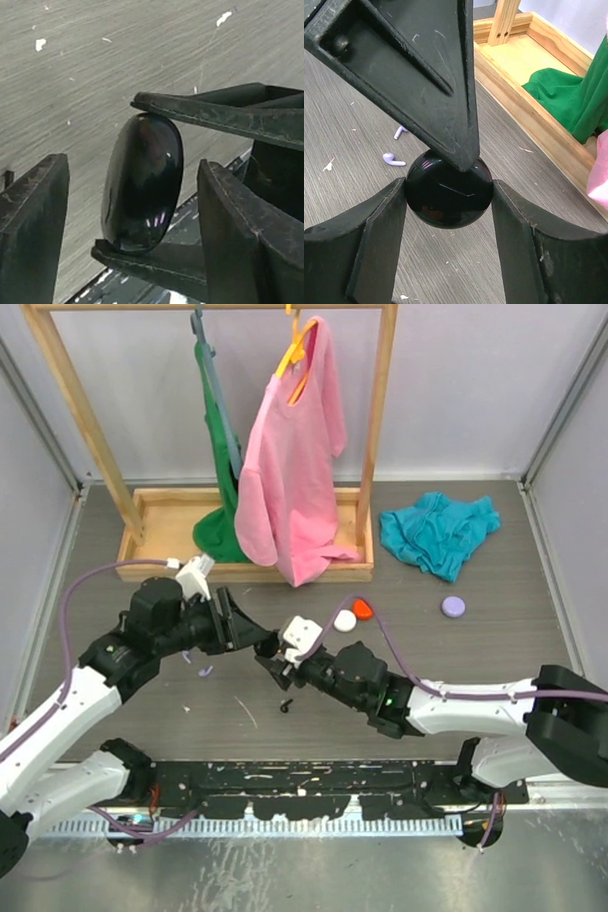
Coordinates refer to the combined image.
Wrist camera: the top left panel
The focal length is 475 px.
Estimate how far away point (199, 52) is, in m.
0.476
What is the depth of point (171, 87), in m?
0.447
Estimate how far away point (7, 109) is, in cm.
32.4
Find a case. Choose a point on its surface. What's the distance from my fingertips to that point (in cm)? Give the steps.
Where the fingertips would meet: at (130, 165), depth ≈ 14.9 cm
Case: at (141, 182), depth ≈ 14.5 cm
Ahead = object depth − fingertip depth = 14.5 − 14.9 = -0.4 cm
Right of the fingertips ≈ 0.3 cm
Down from the fingertips ≈ 0.5 cm
Distance = √(ahead² + right² + down²) = √((-0.4)² + 0.3² + 0.5²) = 0.7 cm
